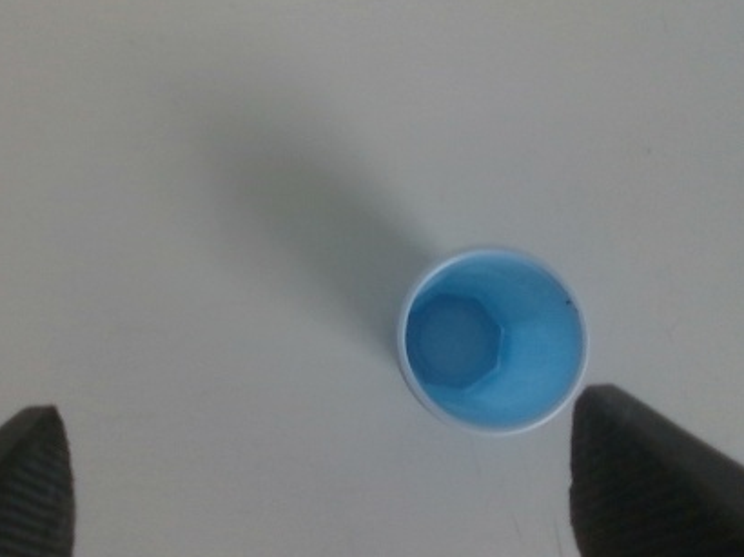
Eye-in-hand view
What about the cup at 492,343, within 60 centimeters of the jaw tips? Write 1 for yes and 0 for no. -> 1
